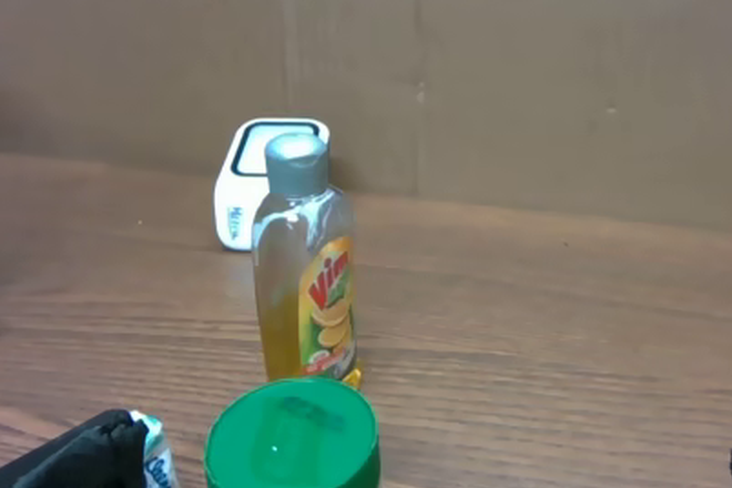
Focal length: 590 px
How much do the fingers need to go left or right to get in line with the green-lidded jar, in millimetres? Return JSON. Count right as positive.
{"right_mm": -61}
Robot, how far are your fingertips from the bottle at (303, 223), in millimetres? Return JSON.
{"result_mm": 221}
How far must I push the gripper forward so the fingertips line up with the green-lidded jar, in millimetres? Return JSON.
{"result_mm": 91}
